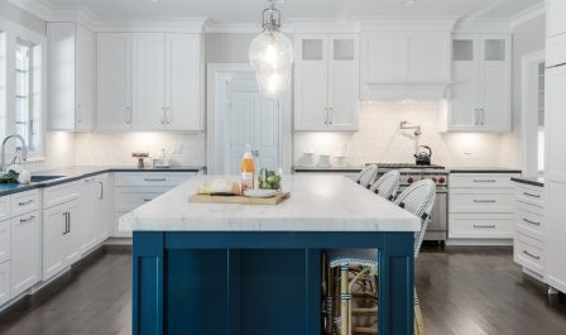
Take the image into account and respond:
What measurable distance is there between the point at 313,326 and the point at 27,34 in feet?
15.0

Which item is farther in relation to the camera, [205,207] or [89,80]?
[89,80]

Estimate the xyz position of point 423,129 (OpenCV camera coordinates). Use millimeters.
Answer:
(1830, -492, 7636)

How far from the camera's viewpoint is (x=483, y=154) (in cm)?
765

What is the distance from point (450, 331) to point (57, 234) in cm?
334

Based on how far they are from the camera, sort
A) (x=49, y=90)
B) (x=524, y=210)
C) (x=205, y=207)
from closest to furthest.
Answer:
(x=205, y=207)
(x=524, y=210)
(x=49, y=90)

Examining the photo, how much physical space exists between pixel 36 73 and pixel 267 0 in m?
2.59

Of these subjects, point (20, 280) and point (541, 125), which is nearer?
point (20, 280)

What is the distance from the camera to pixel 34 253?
15.1 ft

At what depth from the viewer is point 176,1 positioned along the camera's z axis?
20.5ft

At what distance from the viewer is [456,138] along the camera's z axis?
25.1 ft

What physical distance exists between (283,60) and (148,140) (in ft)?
12.4

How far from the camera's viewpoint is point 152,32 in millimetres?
7104

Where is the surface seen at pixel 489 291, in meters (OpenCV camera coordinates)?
(1.73, 1.04, 4.93)

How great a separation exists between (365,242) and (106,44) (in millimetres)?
5525

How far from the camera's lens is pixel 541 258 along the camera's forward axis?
5078 millimetres

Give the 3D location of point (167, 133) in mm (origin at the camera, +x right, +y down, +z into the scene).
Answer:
(-1487, -438, 7459)

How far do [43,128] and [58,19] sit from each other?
1.24 metres

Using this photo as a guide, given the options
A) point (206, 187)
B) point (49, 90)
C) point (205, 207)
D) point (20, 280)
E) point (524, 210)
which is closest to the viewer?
point (205, 207)

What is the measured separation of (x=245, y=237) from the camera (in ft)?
8.18

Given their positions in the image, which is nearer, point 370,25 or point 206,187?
point 206,187

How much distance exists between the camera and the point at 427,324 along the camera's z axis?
158 inches

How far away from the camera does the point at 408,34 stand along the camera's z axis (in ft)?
23.4
